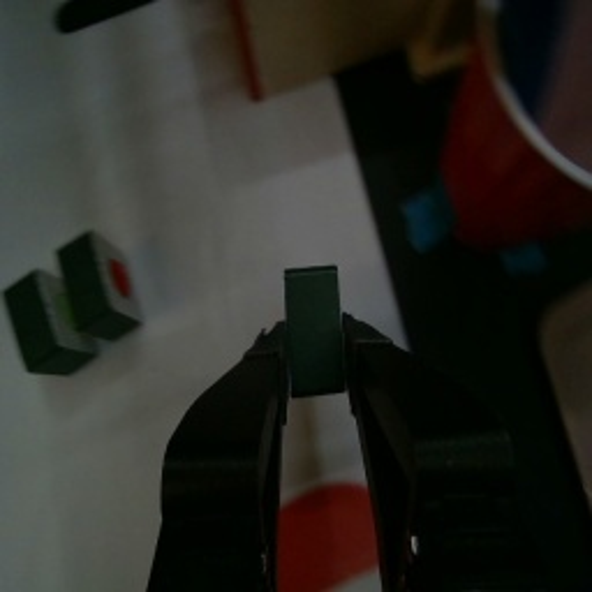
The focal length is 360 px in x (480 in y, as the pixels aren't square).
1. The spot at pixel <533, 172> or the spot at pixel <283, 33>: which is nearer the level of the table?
The spot at pixel <283, 33>.
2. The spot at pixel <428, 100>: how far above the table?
0.000 m.
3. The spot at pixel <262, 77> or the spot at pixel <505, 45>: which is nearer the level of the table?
The spot at pixel <262, 77>.
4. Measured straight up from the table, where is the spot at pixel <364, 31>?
0.026 m.
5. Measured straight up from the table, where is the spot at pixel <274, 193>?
0.000 m.
